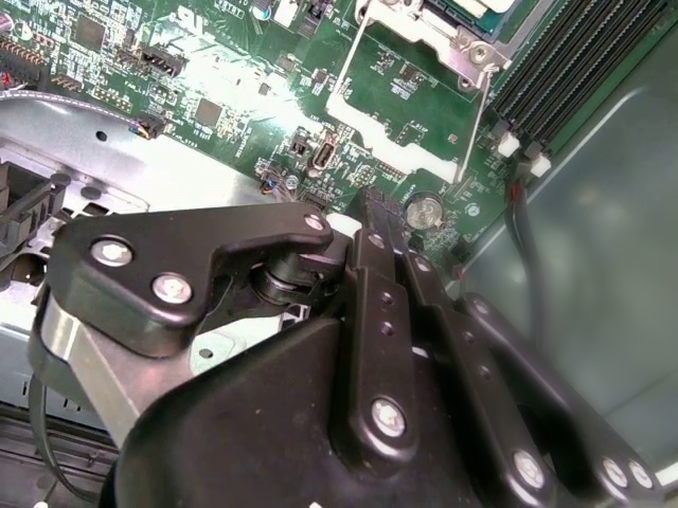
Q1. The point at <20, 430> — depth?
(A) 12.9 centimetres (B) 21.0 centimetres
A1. (B)

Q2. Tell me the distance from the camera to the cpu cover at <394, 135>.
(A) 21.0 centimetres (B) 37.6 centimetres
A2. (A)

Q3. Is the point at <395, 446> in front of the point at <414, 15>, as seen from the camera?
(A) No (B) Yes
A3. (B)

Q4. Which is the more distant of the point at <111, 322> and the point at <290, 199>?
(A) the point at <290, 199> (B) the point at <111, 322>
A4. (A)

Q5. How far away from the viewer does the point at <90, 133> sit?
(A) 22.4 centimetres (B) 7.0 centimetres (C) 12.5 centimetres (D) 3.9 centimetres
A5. (A)

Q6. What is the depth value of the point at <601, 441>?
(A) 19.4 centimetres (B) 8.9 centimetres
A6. (B)

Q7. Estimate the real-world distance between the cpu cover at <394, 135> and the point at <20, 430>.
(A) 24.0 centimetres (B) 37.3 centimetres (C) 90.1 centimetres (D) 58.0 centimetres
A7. (A)

